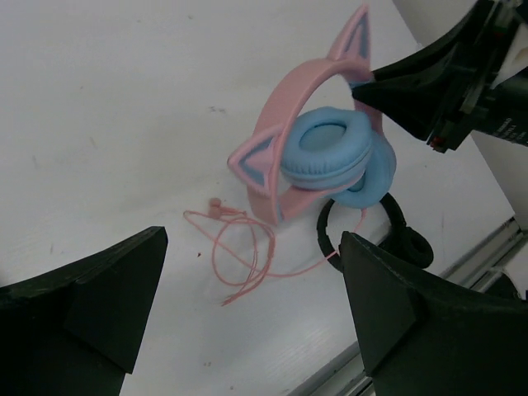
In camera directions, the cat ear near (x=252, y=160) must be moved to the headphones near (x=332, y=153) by 62 mm to the right, 11 mm up and 44 mm forward.
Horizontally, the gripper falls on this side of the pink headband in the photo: left
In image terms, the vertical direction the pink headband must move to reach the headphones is down.
